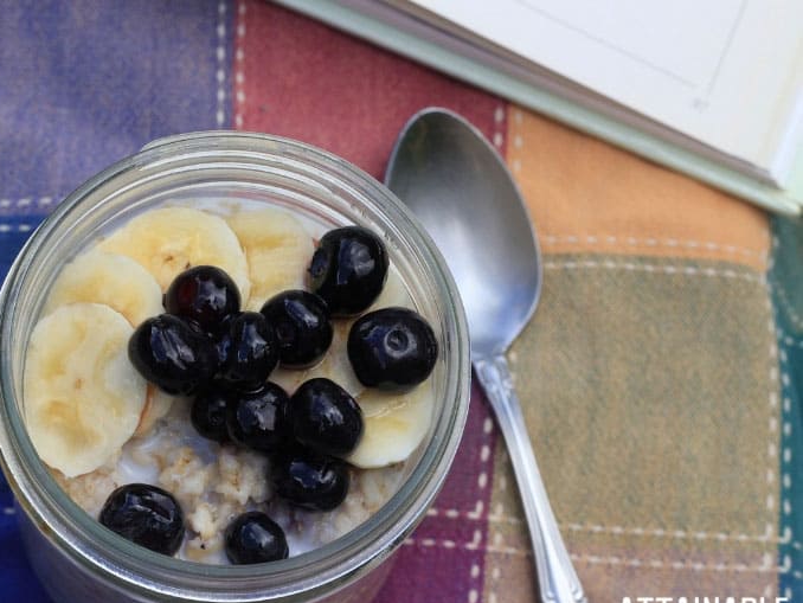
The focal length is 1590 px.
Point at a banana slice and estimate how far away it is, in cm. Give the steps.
Location: (81, 387)
Endpoints: (75, 476), (84, 303)
Size in pixels = √((84 − 75)² + (476 − 303)²) = 173 px
Physical size ≈ 3.2 cm
Depth = focal length × physical size ÷ size in pixels = 1590 × 3.2 ÷ 173 = 29.4 cm
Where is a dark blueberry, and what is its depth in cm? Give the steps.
Location: (392, 348)
Endpoints: (348, 346), (437, 352)
Size in pixels = √((437 − 348)² + (352 − 346)²) = 89 px
Physical size ≈ 1.6 cm
Depth = focal length × physical size ÷ size in pixels = 1590 × 1.6 ÷ 89 = 28.6 cm
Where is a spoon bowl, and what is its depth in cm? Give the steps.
Location: (470, 222)
Endpoints: (423, 110), (518, 333)
Size in pixels = √((518 − 423)² + (333 − 110)²) = 242 px
Physical size ≈ 5.6 cm
Depth = focal length × physical size ÷ size in pixels = 1590 × 5.6 ÷ 242 = 36.8 cm
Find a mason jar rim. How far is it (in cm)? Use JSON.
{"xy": [210, 576], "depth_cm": 27.3}
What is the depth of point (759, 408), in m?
0.375
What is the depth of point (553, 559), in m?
0.350
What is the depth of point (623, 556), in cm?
35.9
